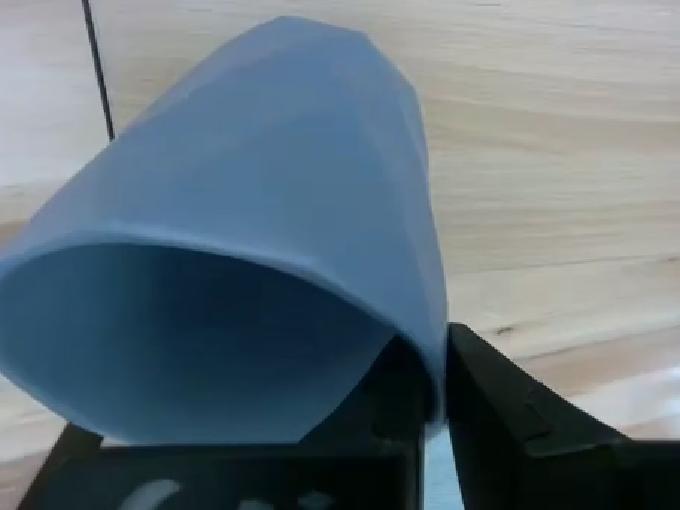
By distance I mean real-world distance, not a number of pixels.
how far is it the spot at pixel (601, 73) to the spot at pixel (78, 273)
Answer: Estimated: 9 in.
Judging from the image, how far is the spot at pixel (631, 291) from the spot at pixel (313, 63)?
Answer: About 9 in, straight-line.
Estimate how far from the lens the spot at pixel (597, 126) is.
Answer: 9 in or so.
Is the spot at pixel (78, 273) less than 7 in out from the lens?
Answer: Yes
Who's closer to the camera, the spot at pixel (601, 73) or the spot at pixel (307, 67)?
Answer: It looks like the spot at pixel (307, 67) is nearer.
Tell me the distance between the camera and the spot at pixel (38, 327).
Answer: Somewhere near 4 in.
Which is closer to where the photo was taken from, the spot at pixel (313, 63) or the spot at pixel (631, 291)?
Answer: Looks like the spot at pixel (313, 63).
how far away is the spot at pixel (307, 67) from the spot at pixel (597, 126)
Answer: It comes to 6 in.
